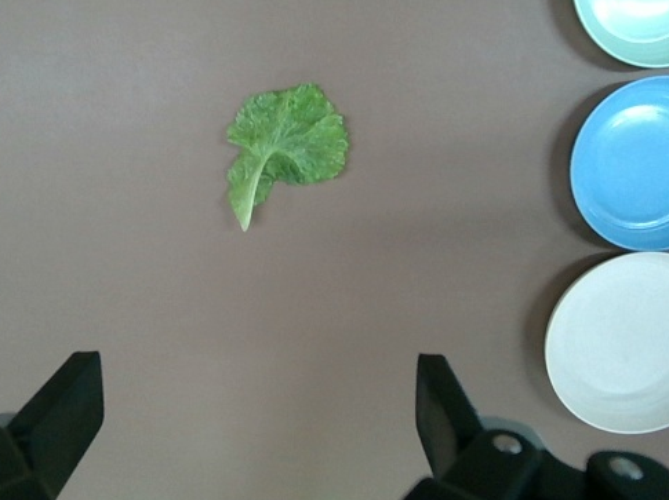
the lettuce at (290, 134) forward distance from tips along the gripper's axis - 0.431 meters
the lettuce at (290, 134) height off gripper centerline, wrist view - up by 0.077 meters
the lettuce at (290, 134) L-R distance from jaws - right by 0.007 meters
